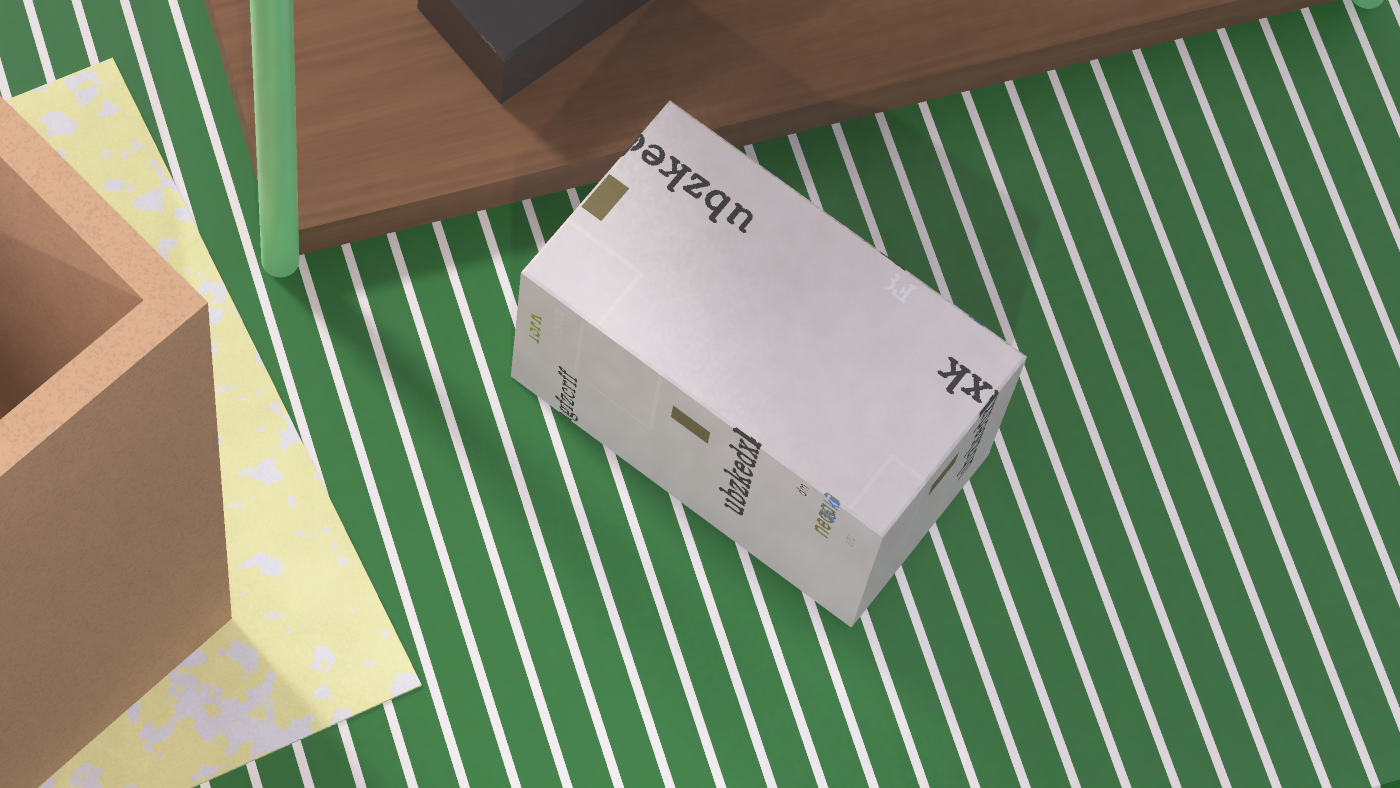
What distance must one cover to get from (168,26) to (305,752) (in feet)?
0.732

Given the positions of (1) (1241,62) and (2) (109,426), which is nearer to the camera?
(2) (109,426)

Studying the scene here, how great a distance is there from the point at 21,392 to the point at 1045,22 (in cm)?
32.0

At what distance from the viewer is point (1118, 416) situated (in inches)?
46.97

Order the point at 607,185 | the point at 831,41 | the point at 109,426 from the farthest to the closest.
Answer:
1. the point at 831,41
2. the point at 607,185
3. the point at 109,426

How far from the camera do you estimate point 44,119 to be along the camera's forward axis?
47.25 inches

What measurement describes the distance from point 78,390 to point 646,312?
0.218m

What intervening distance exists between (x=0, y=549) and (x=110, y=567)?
0.074 metres

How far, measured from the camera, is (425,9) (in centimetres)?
119.8

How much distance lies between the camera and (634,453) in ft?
3.825

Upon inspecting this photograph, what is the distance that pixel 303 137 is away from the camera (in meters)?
1.186

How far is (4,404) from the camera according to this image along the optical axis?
1133mm

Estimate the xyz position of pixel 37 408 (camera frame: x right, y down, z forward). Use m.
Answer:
(-0.147, 0.003, 0.933)

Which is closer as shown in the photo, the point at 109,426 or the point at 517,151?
the point at 109,426

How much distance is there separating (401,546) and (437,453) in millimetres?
29

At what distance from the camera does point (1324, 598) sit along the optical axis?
1.177m

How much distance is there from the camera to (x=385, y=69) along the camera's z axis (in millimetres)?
1196

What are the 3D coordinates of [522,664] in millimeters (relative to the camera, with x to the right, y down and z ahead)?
(-49, 74, 1151)

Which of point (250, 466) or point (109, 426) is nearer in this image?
point (109, 426)

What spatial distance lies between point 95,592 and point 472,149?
209 millimetres

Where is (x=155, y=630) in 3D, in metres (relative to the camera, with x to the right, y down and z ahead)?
(-0.143, 0.062, 1.102)

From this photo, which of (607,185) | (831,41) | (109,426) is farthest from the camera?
(831,41)

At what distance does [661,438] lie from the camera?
3.750 ft
